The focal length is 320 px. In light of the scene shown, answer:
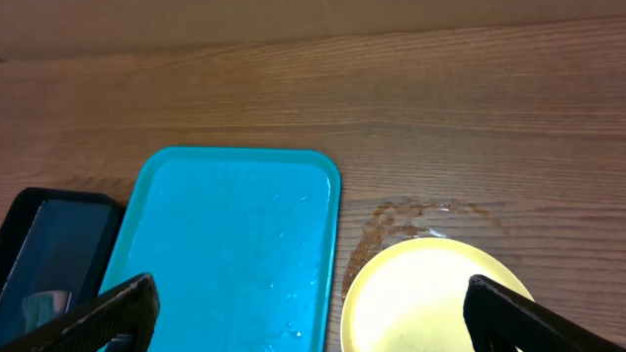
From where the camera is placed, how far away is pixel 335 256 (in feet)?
1.25

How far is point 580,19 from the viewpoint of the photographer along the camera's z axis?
1.388 feet

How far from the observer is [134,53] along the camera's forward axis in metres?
0.61

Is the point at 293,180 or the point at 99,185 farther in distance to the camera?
the point at 99,185

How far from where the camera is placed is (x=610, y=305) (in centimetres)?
30.5

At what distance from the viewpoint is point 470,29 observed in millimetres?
457

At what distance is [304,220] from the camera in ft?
1.32

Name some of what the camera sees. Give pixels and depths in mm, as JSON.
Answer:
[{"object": "plate", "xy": [430, 293], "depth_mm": 333}, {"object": "tray", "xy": [223, 243], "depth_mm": 416}]

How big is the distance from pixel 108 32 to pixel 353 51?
455 millimetres

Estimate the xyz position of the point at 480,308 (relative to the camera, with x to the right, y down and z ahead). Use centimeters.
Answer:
(4.5, 3.6, 8.7)

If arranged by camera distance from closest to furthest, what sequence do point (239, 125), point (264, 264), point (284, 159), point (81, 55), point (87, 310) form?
point (87, 310)
point (264, 264)
point (284, 159)
point (239, 125)
point (81, 55)

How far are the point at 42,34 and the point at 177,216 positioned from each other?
506 millimetres

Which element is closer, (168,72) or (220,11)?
(220,11)

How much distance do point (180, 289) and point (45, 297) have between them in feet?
0.60

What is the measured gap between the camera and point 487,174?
1.236 feet

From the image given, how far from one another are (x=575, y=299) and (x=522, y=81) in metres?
0.26

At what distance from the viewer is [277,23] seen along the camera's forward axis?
1.655 feet

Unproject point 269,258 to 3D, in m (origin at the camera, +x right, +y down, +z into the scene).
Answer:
(-0.054, 0.102, 0.396)
